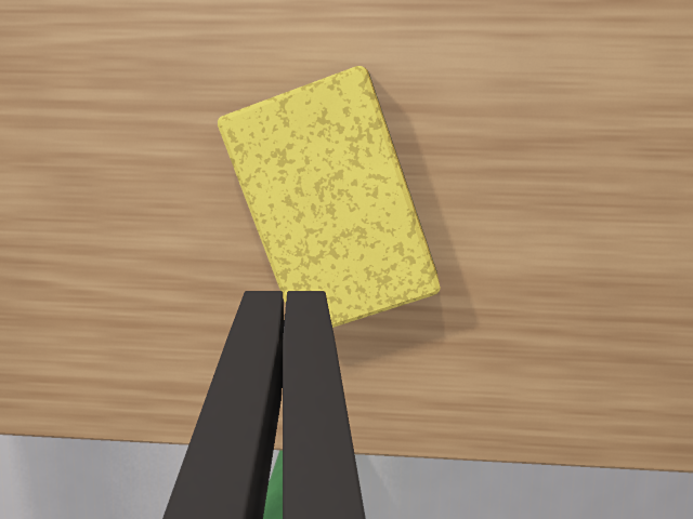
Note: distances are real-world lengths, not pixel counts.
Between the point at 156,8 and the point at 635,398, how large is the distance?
28.7cm

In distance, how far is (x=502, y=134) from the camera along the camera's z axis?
0.361m

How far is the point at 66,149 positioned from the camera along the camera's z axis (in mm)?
376

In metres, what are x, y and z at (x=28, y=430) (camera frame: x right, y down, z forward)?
(-0.164, 0.089, 0.409)

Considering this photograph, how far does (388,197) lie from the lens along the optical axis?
34.1 cm

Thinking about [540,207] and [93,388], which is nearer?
[540,207]

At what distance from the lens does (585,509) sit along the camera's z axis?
1267 millimetres

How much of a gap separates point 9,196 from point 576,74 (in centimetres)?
27.0

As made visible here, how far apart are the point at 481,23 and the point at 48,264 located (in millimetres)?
234

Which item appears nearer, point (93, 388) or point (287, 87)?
point (287, 87)

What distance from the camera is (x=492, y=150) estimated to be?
36.3 cm

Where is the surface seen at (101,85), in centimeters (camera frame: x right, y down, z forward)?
(-11.4, -8.1, 36.8)

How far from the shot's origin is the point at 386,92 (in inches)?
14.19

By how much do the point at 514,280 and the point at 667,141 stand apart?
9.1cm

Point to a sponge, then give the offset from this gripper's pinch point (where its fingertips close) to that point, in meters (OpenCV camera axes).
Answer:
(331,196), offset (0.007, -0.041, 0.167)

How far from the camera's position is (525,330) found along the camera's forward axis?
1.247 feet

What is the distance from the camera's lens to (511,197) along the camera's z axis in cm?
36.7
